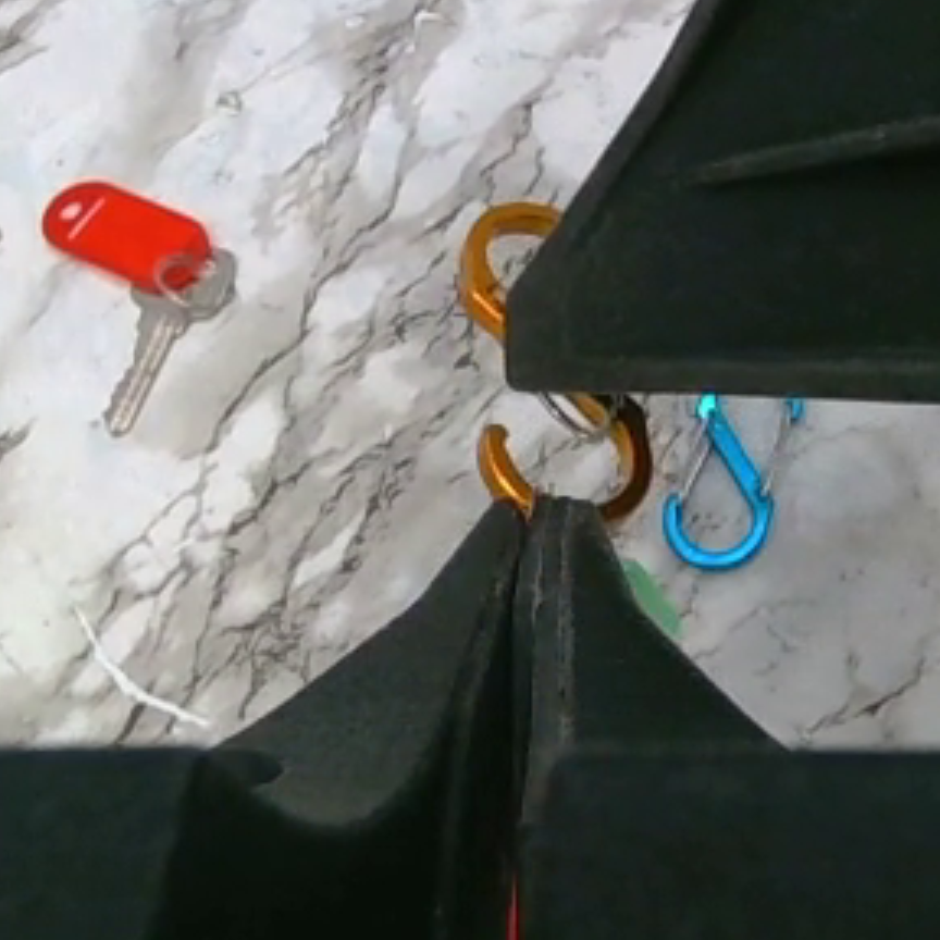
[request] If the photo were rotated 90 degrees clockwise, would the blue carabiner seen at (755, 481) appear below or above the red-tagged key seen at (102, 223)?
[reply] Below
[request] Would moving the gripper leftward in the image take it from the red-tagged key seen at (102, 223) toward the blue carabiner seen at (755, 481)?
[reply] No
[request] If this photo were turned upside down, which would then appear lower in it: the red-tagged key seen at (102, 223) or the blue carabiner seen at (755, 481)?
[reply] The red-tagged key
